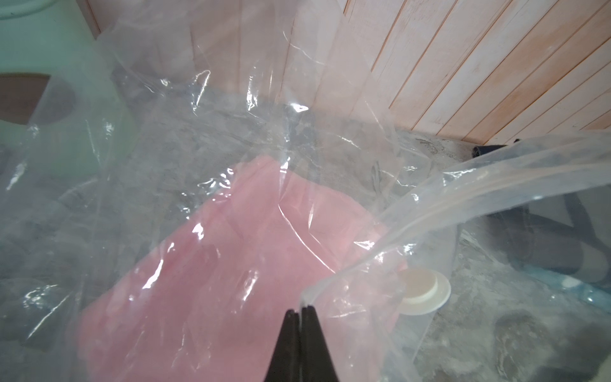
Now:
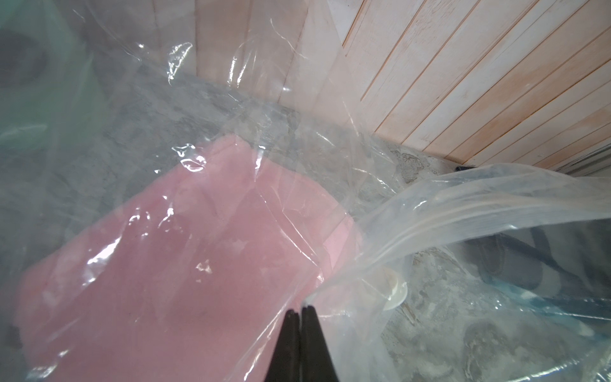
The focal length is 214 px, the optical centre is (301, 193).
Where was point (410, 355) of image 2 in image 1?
[431, 350]
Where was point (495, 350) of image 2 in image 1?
[533, 344]
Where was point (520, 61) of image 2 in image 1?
[538, 22]
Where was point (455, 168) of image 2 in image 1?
[473, 148]
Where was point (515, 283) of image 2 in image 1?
[551, 268]
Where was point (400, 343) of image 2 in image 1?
[419, 338]
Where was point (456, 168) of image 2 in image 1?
[474, 148]
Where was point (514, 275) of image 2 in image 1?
[549, 259]
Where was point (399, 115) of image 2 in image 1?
[406, 99]
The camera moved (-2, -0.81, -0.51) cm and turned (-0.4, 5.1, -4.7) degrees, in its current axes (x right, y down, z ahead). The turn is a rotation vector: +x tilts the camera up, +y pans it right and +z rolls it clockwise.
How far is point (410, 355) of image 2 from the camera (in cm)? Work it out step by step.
In image 1: (431, 350)
Lens distortion: small, but non-square pixels can throw off triangulation
Estimated depth ≈ 23.9 cm
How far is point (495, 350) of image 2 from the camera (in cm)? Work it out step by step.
In image 1: (533, 344)
Lens distortion: small, but non-square pixels can throw off triangulation
Estimated depth ≈ 28.4 cm
